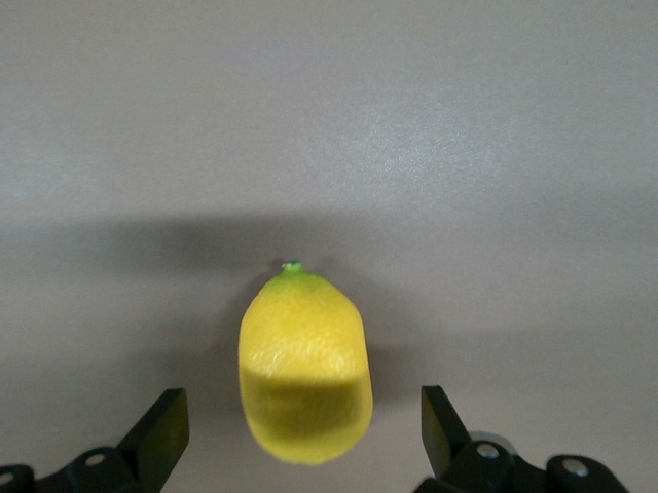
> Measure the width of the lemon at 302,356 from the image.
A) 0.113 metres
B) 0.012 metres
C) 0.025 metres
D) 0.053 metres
D)
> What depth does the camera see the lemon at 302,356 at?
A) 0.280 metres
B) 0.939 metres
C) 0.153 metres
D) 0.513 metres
C)
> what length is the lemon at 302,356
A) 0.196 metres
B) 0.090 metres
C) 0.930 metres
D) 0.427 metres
B)
